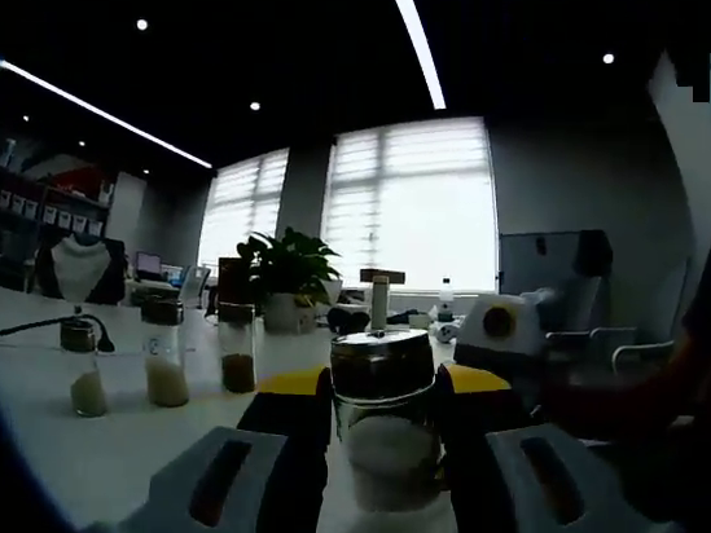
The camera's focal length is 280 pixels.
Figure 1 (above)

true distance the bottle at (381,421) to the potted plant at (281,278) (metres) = 0.9
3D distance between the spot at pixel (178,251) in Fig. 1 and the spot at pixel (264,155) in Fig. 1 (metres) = 2.3
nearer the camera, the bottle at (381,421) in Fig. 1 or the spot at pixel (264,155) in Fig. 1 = bottle at (381,421) in Fig. 1
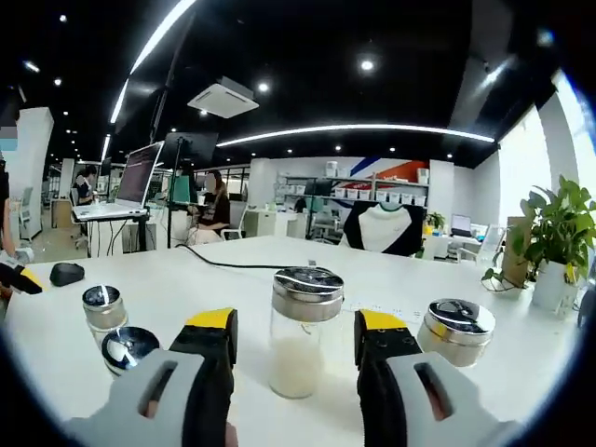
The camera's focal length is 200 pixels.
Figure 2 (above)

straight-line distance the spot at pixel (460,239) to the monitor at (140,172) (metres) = 2.9
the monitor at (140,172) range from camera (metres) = 0.5
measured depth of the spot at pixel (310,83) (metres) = 2.6
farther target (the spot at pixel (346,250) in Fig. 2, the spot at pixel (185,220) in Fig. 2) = spot at pixel (185,220) in Fig. 2
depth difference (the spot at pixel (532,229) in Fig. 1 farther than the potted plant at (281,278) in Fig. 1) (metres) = 0.9
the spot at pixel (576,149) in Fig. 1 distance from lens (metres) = 1.7
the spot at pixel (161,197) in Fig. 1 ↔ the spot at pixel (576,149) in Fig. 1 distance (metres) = 6.3
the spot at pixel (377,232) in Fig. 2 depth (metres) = 1.0
